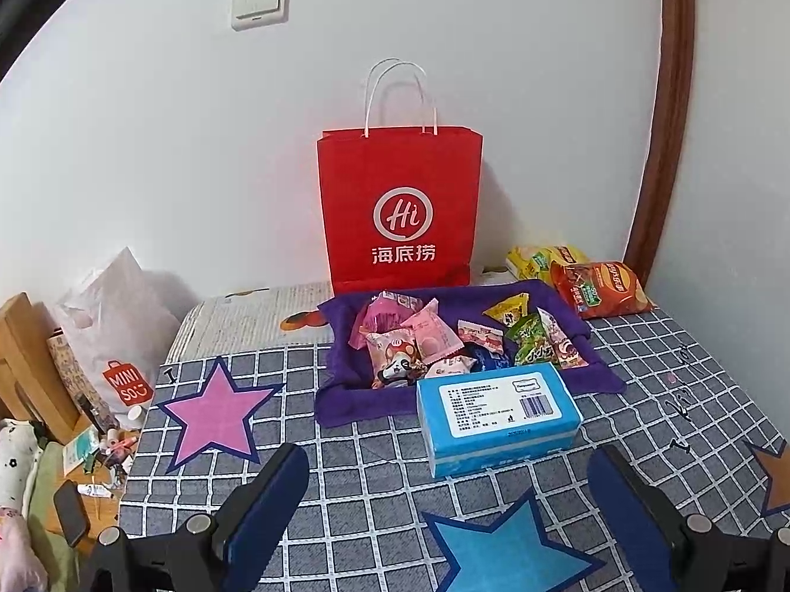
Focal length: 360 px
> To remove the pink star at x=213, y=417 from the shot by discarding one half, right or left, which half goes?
left
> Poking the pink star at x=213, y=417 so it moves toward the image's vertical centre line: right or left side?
left
